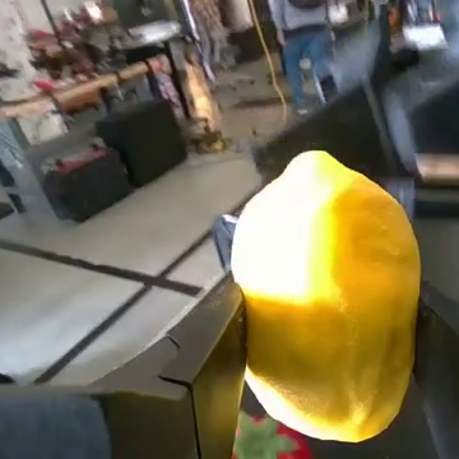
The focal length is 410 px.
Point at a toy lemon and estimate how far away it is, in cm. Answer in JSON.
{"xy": [323, 287], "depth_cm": 8.6}
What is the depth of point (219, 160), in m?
3.62
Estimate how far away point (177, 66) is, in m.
4.23
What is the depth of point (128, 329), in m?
1.82
